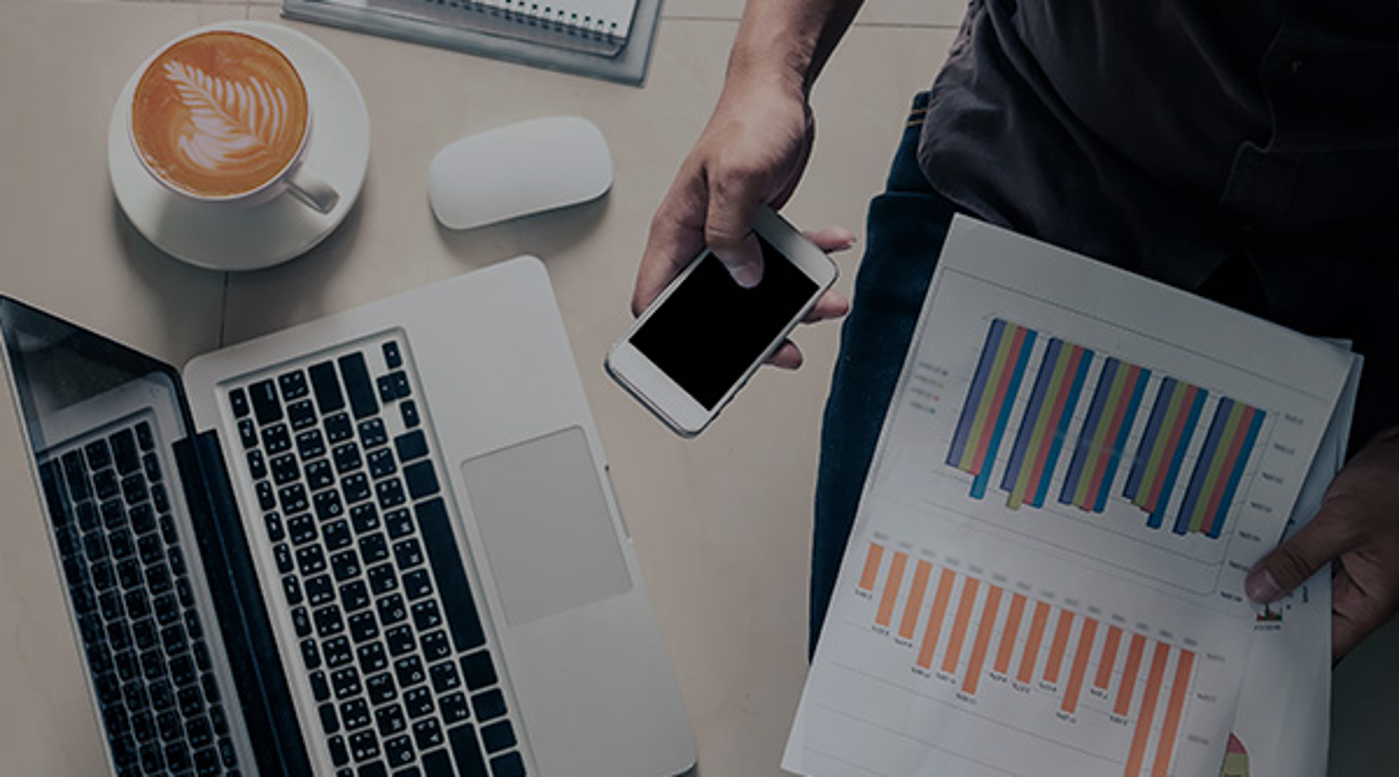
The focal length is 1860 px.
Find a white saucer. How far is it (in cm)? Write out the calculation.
Location: (273, 215)
Endpoints: (148, 239), (362, 106)
Size in the image = √((362 - 148)² + (239 - 106)²) = 252 px
Actual size ≈ 14.4 cm
Depth = focal length × actual size / size in the image = 1860 × 14.4 / 252 = 106.3 cm
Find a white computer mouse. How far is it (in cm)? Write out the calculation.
Location: (518, 171)
Endpoints: (427, 192), (609, 150)
Size in the image = √((609 - 427)² + (192 - 150)²) = 187 px
Actual size ≈ 10.8 cm
Depth = focal length × actual size / size in the image = 1860 × 10.8 / 187 = 107.4 cm
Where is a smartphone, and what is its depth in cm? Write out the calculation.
Location: (719, 327)
Endpoints: (637, 397), (814, 246)
Size in the image = √((814 - 637)² + (397 - 246)²) = 233 px
Actual size ≈ 12.2 cm
Depth = focal length × actual size / size in the image = 1860 × 12.2 / 233 = 97.4 cm
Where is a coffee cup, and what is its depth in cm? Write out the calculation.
Location: (227, 122)
Endpoints: (145, 64), (336, 199)
Size in the image = √((336 - 145)² + (199 - 64)²) = 234 px
Actual size ≈ 12.9 cm
Depth = focal length × actual size / size in the image = 1860 × 12.9 / 234 = 102.5 cm
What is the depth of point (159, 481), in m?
0.994
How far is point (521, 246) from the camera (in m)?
1.088
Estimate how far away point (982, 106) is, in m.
1.001
